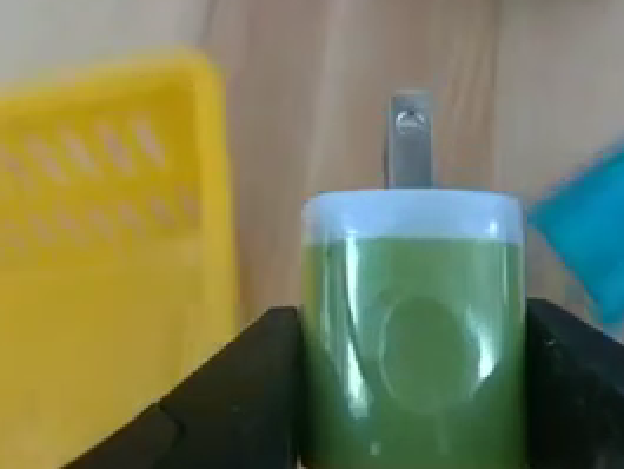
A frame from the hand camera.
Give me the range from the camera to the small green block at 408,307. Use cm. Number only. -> 8.9
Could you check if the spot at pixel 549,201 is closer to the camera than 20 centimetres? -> Yes.
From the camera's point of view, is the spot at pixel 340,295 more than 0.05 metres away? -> Yes.
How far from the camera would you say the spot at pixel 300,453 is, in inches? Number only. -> 3.7
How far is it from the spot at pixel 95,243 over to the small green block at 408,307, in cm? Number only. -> 11.2
